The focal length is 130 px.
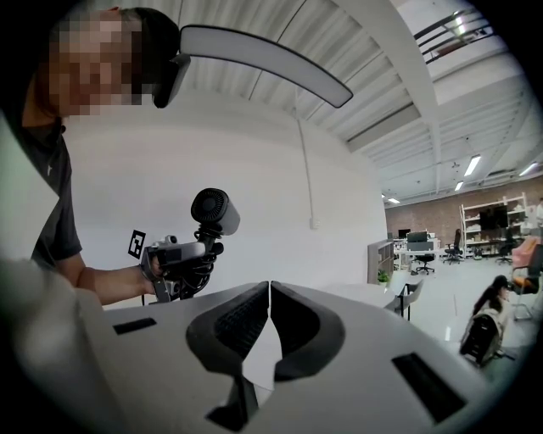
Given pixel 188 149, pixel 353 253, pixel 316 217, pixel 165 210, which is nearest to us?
pixel 165 210

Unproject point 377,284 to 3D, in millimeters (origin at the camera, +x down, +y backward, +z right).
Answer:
(850, -1261, 1361)

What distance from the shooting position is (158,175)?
633 mm

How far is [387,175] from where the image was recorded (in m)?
2.43

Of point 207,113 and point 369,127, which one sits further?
point 369,127

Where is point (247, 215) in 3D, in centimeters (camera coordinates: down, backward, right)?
(-1.8, -85.8, -16.8)

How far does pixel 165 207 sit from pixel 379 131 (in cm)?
238.9

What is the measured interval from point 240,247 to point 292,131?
1210 mm

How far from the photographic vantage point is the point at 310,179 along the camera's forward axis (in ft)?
3.79

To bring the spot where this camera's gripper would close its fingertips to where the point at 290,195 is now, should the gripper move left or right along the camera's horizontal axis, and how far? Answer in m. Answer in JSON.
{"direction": "right", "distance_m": 0.159}

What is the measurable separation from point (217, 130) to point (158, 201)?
2.240 ft

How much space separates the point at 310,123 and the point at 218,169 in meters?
1.30

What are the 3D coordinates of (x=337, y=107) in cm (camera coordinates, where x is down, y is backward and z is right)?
(-92.6, -79.7, 54.1)

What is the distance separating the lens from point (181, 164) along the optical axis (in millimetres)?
706

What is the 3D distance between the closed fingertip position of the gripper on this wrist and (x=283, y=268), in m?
0.88

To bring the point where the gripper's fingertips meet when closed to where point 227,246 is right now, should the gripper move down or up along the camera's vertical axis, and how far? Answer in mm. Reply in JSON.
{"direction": "down", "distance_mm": 123}

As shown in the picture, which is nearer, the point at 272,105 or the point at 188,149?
the point at 188,149

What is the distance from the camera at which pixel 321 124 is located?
55.09 inches

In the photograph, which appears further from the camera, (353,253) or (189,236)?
(353,253)

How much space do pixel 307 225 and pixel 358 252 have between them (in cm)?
86.8

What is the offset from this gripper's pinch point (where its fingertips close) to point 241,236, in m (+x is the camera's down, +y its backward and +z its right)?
(0.063, -0.714, -0.194)

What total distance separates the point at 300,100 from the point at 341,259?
69.27 inches

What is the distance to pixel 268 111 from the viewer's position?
1084 mm

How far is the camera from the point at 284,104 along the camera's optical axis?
44.67 inches

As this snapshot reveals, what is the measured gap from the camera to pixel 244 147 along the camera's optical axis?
921 millimetres

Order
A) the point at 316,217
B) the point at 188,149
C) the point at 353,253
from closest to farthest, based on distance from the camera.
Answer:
the point at 188,149 → the point at 316,217 → the point at 353,253

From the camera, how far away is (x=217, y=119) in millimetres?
853
